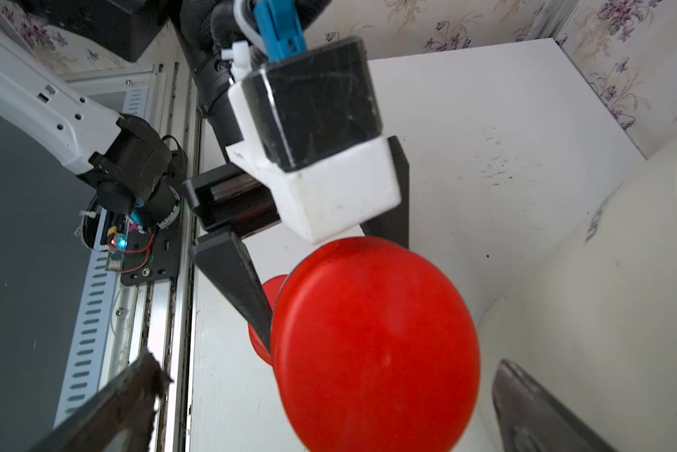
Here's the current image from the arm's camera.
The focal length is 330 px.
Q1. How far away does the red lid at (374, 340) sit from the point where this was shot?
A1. 9.7 centimetres

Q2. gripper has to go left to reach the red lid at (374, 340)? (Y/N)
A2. N

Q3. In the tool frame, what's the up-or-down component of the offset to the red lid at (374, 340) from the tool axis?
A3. up 0.7 centimetres

